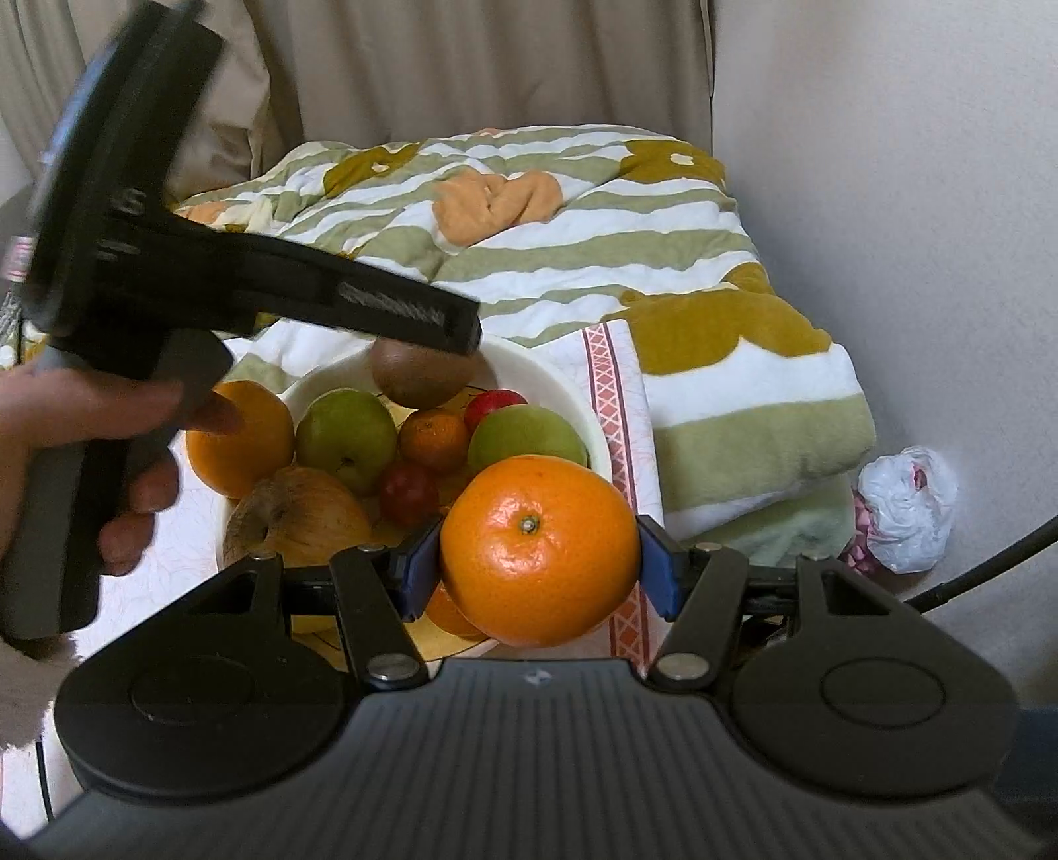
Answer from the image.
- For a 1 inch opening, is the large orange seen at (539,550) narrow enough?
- No.
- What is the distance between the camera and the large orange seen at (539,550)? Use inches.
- 4.2 inches.
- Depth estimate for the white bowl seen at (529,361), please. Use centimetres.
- 26.0 centimetres.
